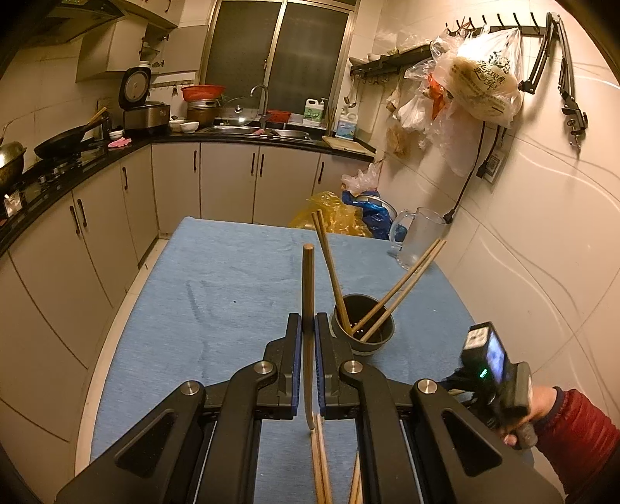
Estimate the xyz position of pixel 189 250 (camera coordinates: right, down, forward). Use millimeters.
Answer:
(-250, -17, 460)

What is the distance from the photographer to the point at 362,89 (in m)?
1.466

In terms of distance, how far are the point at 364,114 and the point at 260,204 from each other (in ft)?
3.232

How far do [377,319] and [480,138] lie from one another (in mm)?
678

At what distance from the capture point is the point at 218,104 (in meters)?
1.391

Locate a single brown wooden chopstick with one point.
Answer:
[307, 287]

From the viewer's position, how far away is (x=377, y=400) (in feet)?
0.197

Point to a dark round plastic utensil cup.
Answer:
[364, 341]

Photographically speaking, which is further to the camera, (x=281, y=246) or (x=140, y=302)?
(x=281, y=246)

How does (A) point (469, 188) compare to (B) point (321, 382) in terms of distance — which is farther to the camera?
(A) point (469, 188)

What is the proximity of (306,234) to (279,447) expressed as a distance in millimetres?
476

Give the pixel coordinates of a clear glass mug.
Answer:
(420,240)

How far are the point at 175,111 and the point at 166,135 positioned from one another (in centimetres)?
51.3

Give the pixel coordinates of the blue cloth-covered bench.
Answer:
(217,294)

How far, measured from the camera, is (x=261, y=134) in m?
1.315

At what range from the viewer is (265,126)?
1.585 m

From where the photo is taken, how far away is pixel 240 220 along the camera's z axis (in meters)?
1.562

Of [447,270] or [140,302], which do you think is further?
[447,270]

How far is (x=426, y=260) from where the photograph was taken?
28.1 cm

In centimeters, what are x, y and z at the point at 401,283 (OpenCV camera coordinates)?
(12.1, 3.3, 29.3)

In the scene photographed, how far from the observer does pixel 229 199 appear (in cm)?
144.9
